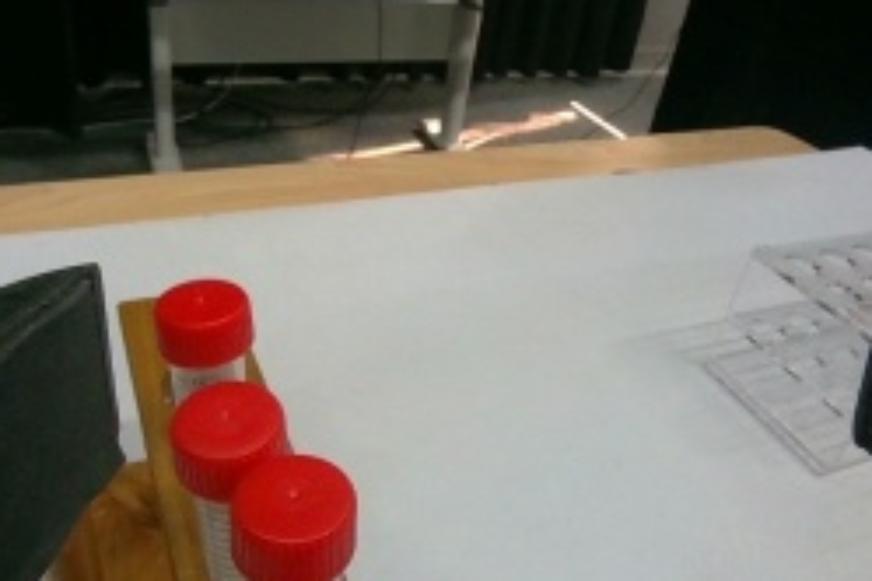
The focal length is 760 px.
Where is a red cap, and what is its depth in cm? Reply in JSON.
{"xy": [295, 495], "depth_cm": 12.5}
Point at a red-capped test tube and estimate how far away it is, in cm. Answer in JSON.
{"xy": [204, 309], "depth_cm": 16.5}
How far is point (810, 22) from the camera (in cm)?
135.2
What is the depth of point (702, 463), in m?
0.332
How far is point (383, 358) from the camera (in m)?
0.365
